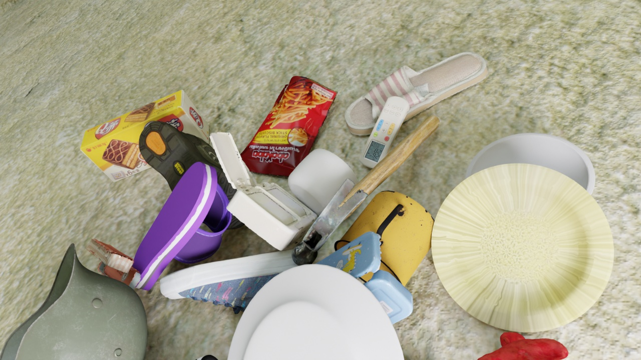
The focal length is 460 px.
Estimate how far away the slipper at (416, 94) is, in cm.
80.0
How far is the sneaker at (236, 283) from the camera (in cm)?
64.4
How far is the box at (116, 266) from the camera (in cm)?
72.8
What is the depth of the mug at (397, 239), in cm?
57.1
